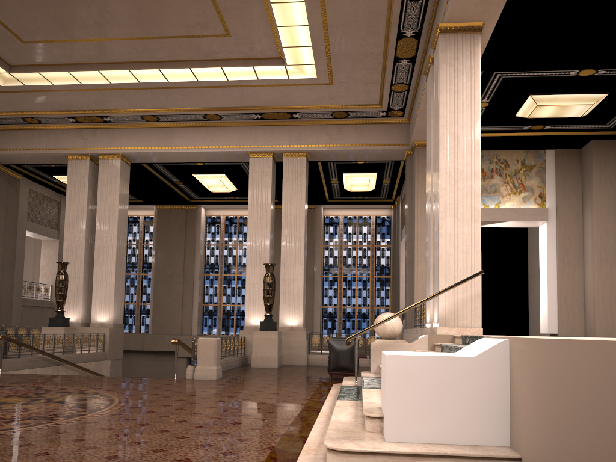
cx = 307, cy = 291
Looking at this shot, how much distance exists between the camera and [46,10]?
1088cm

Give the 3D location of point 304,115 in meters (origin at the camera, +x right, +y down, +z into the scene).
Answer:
(-0.10, -5.12, 15.42)

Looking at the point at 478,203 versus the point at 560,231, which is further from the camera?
the point at 560,231

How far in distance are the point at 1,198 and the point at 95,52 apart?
8.06m

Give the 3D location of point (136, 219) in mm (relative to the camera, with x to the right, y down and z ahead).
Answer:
(-7781, -3288, 24011)

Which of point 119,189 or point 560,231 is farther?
point 119,189

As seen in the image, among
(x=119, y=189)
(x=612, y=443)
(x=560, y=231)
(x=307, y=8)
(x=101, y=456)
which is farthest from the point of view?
(x=119, y=189)

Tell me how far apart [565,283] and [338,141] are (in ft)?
25.2

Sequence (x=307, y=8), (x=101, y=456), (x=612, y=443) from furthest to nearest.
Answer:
1. (x=307, y=8)
2. (x=101, y=456)
3. (x=612, y=443)

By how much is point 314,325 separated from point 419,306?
368 inches

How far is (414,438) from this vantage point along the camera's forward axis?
4.05 metres

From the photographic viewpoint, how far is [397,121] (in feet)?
51.0

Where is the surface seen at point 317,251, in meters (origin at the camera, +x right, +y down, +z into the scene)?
(0.40, -1.70, 22.53)

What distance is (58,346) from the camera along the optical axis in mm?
14528

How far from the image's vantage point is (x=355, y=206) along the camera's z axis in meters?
22.6

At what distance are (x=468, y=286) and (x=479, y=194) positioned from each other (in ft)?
5.17

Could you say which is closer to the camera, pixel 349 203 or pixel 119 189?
pixel 119 189

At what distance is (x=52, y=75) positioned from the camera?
1343 cm

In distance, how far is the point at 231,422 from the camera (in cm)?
562

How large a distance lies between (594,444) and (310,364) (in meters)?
12.9

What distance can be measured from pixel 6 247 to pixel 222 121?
8937 millimetres

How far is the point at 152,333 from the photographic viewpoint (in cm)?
2286

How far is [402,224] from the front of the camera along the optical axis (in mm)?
20257
